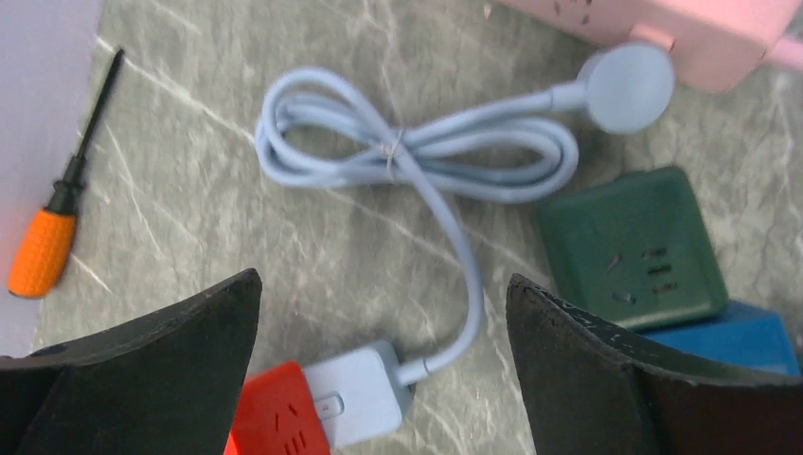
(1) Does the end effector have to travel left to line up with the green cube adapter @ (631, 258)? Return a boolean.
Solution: False
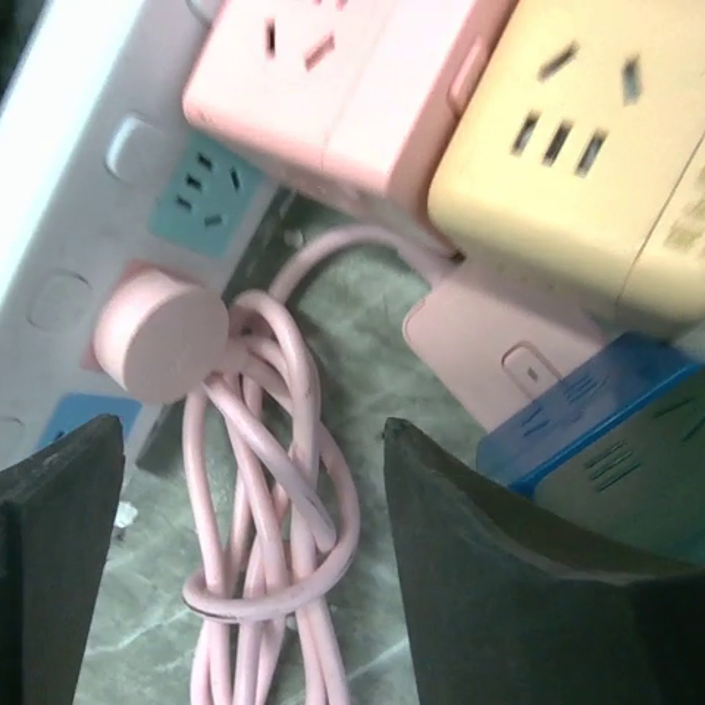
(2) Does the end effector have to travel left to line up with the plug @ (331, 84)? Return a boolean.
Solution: False
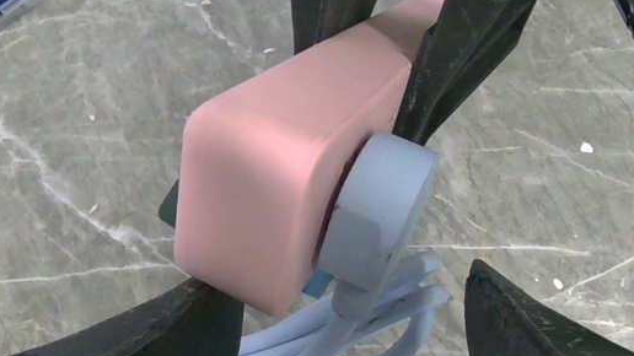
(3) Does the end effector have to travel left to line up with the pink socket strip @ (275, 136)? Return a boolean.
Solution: True
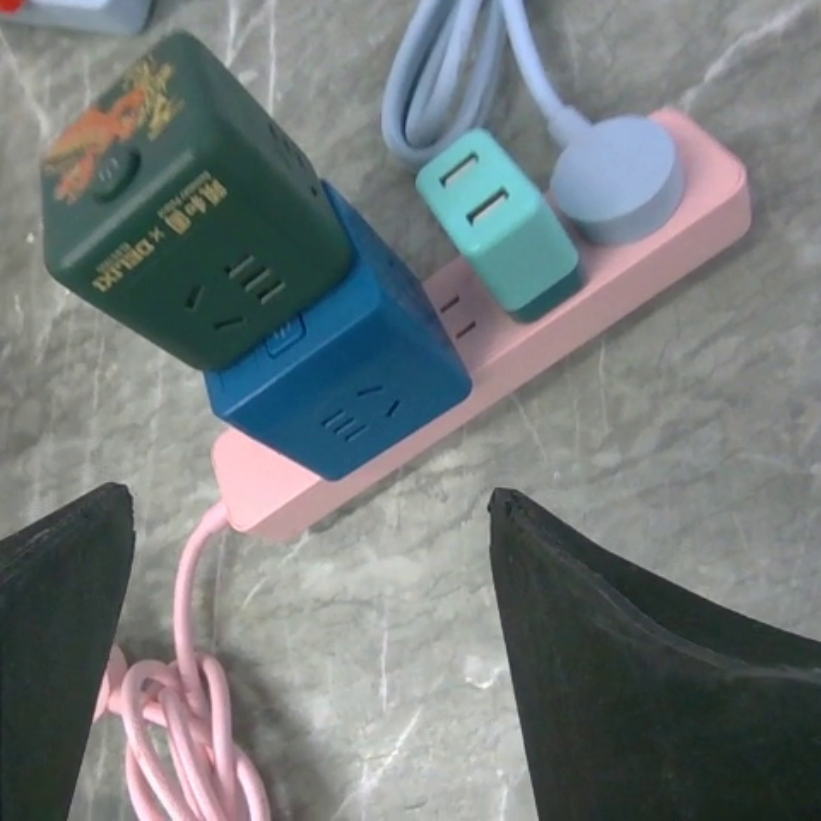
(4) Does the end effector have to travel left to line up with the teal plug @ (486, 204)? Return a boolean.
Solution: False
